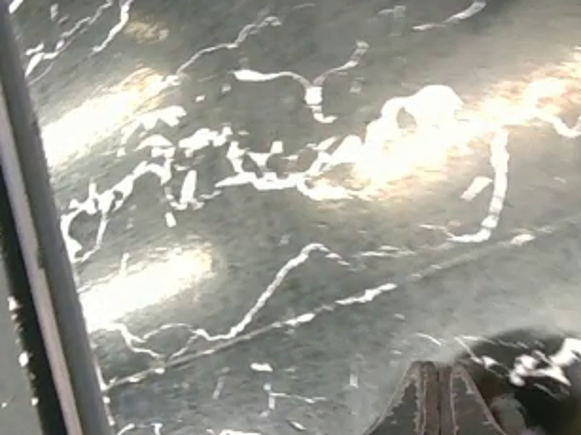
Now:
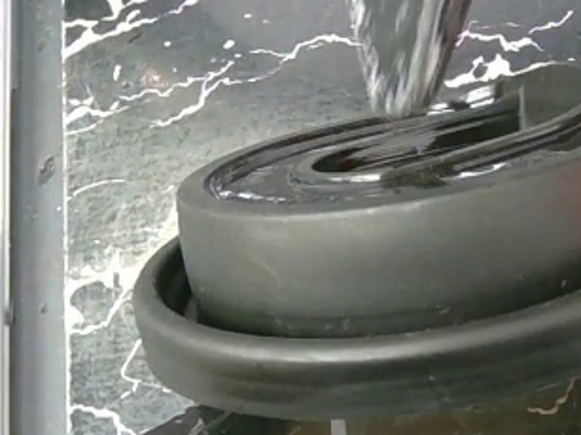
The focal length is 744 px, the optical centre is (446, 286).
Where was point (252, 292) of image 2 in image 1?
out of view
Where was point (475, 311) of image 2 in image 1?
moved
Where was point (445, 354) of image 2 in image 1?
moved
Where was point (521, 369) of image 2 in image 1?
moved
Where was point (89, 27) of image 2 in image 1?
out of view
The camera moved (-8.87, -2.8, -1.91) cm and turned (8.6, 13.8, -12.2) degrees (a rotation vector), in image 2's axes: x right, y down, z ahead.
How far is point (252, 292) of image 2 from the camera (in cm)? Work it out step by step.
Same point in image 1: out of view, so can't triangulate
Estimated depth: about 8.8 cm
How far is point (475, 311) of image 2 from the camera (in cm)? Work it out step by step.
Same point in image 1: it moved, so can't triangulate
Estimated depth: about 8.3 cm
